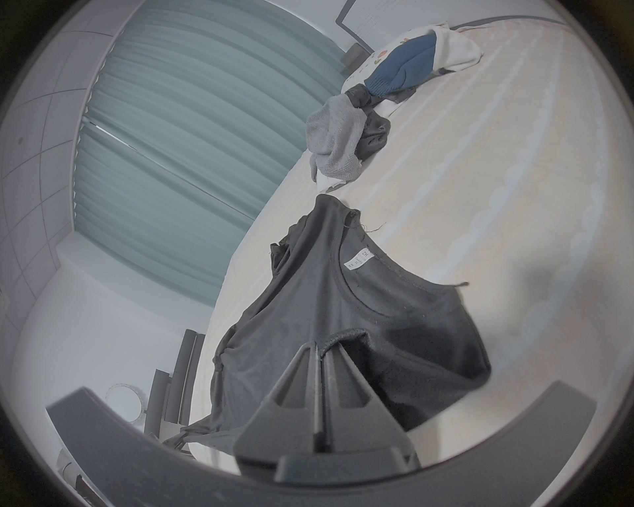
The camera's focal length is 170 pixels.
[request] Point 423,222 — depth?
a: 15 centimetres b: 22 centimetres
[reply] a
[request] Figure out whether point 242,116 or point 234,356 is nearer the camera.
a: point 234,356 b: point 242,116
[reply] a
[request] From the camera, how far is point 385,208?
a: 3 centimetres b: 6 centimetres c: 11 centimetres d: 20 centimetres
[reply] d
